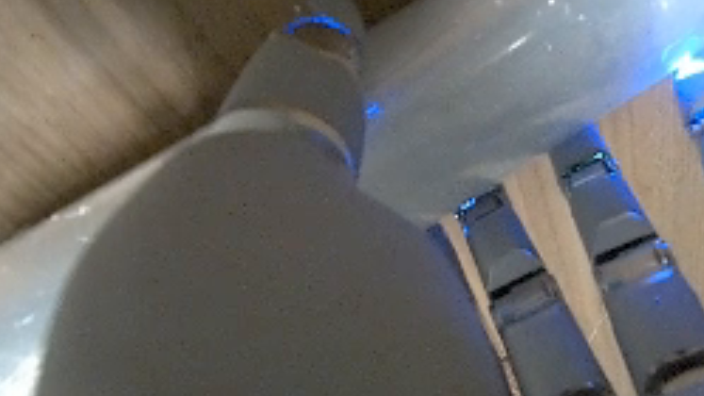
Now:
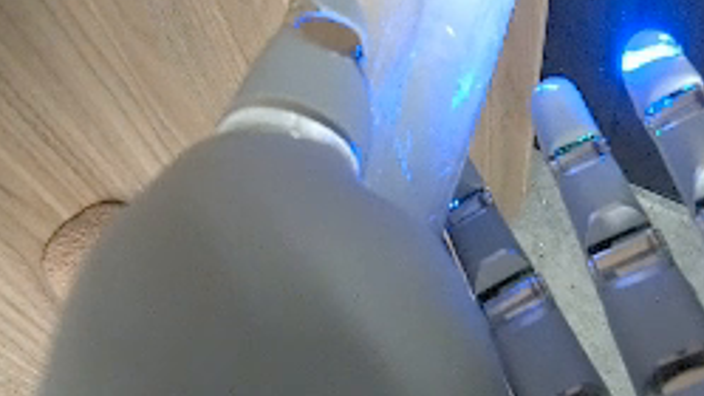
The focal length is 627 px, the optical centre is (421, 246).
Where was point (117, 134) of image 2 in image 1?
[577, 283]
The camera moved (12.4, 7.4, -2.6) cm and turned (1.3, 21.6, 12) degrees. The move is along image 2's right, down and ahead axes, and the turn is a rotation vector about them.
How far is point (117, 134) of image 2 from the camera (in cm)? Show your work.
Match in image 1: (577, 283)
Lens distortion: small, but non-square pixels can throw off triangulation
Depth ≈ 33.4 cm
